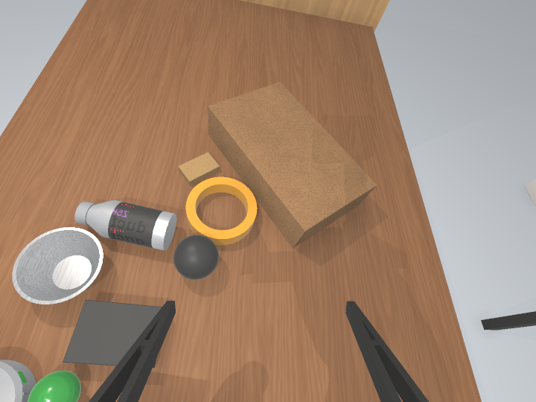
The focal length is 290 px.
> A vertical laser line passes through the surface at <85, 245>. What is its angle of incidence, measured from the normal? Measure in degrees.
59 degrees
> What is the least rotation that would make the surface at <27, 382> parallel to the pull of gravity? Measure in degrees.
0 degrees
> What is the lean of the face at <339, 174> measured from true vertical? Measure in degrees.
90 degrees
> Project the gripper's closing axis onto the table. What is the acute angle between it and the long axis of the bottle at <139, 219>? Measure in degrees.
10 degrees
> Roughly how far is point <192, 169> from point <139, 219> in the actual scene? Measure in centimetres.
12.6 centimeters
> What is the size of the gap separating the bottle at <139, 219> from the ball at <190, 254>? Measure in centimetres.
1.5 centimeters
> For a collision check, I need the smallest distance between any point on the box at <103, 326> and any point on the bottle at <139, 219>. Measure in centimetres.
7.0 centimeters
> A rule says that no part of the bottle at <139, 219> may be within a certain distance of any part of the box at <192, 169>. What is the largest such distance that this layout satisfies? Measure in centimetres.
6.7 centimeters
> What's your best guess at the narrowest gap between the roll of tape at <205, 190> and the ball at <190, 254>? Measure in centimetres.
0.5 centimeters
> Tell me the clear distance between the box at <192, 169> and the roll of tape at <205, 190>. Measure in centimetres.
1.7 centimeters
